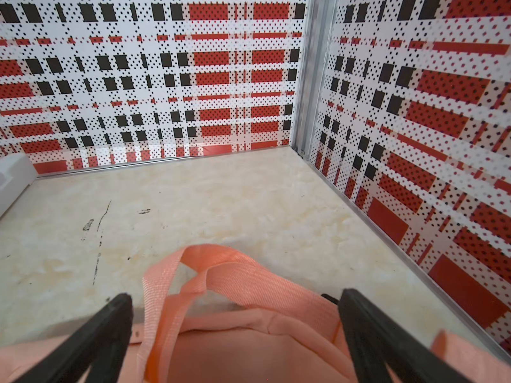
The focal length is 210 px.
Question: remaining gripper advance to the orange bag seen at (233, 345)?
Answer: 39 mm from the fingertips.

